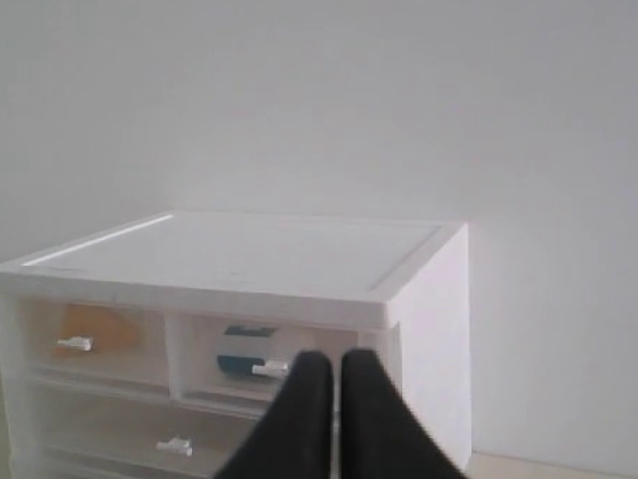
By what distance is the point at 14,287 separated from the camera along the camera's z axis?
0.57m

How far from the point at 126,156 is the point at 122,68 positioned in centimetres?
9.6

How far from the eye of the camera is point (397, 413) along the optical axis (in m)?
0.09

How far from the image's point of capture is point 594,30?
56.0cm

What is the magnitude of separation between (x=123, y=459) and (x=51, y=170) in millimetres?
410

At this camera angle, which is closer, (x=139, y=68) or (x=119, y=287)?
(x=119, y=287)

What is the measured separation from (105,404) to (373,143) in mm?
329

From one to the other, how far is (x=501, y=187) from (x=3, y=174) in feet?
1.99

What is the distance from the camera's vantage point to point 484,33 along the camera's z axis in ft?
1.95

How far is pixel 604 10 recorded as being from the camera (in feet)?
1.81

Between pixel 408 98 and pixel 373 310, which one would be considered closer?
pixel 373 310

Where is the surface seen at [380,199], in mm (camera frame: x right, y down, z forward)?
(60, -39, 676)

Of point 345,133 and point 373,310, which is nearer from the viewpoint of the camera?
point 373,310

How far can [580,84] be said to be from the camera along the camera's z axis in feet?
1.88

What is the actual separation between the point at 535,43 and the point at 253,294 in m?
0.32

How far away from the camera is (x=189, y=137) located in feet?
2.45

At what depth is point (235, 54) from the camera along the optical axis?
2.288ft

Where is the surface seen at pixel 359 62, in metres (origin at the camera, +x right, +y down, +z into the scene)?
(0.038, -0.166, 0.647)

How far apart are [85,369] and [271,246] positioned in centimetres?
18.0

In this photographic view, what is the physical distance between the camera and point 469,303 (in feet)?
2.18

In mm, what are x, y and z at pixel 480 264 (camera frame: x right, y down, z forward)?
(152, 24, 651)
